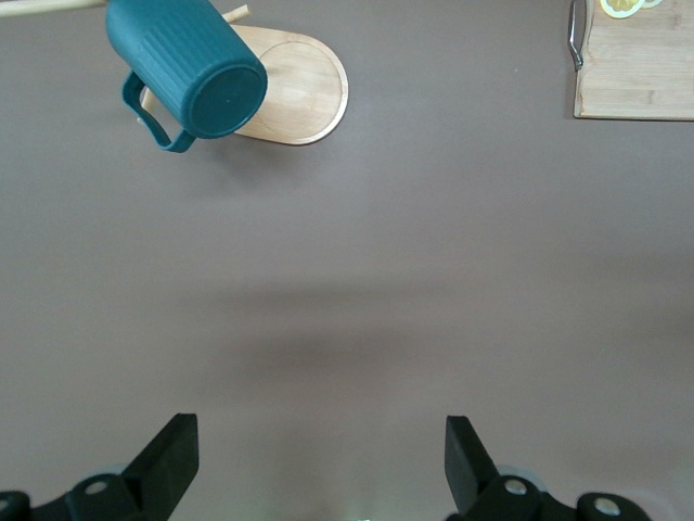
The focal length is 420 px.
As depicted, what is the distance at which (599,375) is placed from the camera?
2.120ft

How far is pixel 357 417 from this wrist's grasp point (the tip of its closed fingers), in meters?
0.500

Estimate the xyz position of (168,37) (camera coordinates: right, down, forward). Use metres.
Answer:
(-0.125, -0.156, 0.286)

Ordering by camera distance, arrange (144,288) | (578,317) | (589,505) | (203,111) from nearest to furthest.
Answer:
(589,505) → (203,111) → (144,288) → (578,317)

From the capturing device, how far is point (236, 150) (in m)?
0.557

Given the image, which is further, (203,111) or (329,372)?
(329,372)

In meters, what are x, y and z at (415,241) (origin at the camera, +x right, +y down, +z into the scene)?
(0.092, -0.033, 0.593)

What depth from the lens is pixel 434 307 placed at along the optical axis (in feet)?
2.005

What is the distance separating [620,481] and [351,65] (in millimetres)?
768

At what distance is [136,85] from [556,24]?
523mm

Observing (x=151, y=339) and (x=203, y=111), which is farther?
(x=151, y=339)

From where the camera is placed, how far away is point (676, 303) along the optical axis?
632 millimetres

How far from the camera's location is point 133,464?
116 mm

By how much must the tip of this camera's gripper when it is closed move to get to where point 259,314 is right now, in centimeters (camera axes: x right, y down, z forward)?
(-11.9, 0.7, 43.4)

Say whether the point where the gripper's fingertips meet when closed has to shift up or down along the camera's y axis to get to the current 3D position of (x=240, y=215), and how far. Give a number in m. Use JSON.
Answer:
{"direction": "up", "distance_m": 0.130}

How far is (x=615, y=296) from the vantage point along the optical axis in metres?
0.625

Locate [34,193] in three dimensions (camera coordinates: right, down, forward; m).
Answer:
(-0.419, -0.095, 0.551)

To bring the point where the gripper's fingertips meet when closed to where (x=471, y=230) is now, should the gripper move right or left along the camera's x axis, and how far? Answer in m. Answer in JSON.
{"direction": "right", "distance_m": 0.181}

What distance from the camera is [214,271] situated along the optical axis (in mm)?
584

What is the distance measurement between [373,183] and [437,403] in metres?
0.342

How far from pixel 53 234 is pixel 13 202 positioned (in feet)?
0.207

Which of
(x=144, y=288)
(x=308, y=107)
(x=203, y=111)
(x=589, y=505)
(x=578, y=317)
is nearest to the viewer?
(x=589, y=505)

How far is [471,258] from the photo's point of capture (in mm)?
601

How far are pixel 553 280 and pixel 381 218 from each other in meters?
0.272

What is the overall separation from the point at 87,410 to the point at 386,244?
0.498 metres

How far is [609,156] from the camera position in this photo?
586 mm

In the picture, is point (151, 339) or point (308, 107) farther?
point (151, 339)
